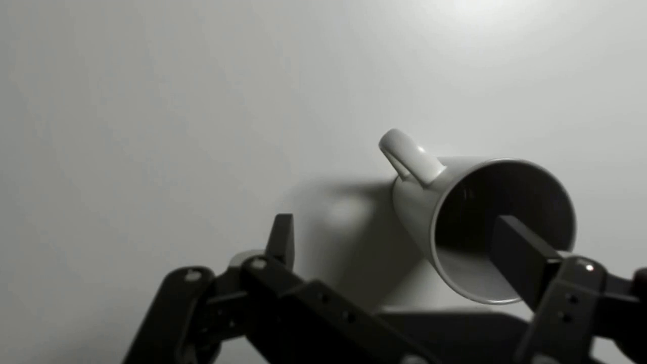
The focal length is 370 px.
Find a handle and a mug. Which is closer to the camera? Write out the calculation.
Handle: at (412, 162), depth ≈ 21.9 cm
Mug: at (434, 210), depth ≈ 19.5 cm
Compare the depths: 19.5 < 21.9
Closer: mug
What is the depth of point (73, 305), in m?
0.320
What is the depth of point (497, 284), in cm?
21.4
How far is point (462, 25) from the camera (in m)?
0.301
